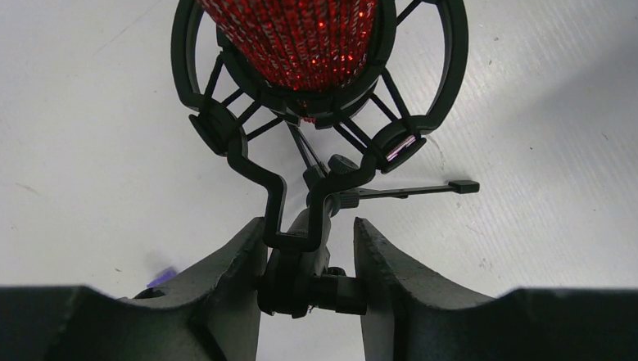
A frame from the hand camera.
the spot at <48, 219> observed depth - 35.4 cm.
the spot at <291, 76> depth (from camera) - 9.7 cm.
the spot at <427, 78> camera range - 27.3 cm.
